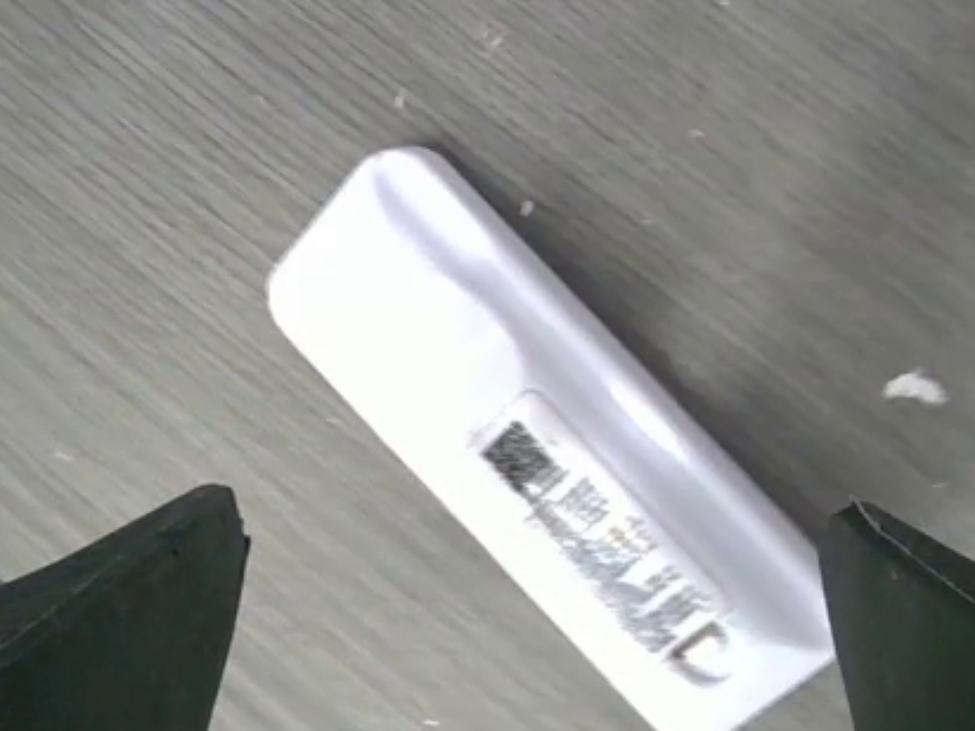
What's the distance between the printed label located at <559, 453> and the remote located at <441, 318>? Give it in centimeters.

3.4

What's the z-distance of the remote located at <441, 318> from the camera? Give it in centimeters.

19.7

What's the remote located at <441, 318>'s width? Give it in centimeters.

4.7

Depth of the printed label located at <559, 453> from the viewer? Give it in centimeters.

19.6

